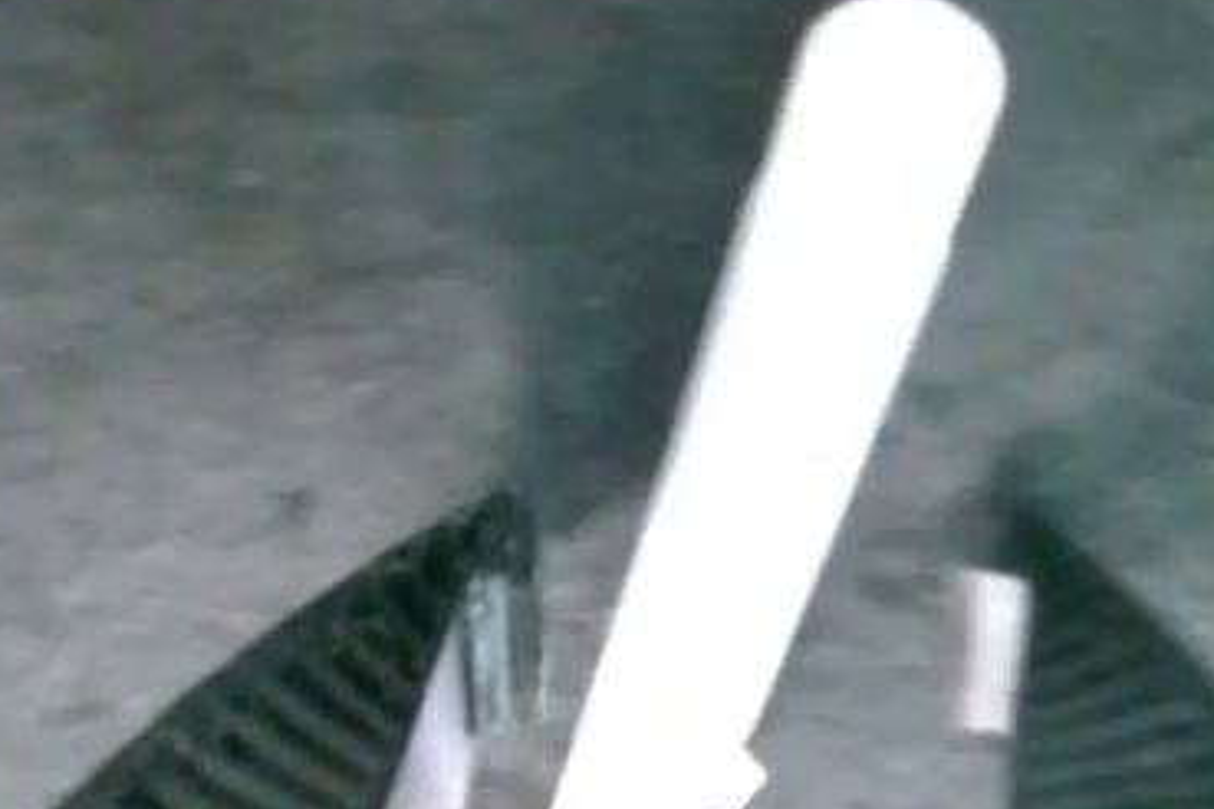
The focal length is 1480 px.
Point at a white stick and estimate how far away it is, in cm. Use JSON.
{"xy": [893, 106], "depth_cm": 11.4}
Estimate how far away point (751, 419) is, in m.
0.13
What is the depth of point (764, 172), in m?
0.12
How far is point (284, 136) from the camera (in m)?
0.12
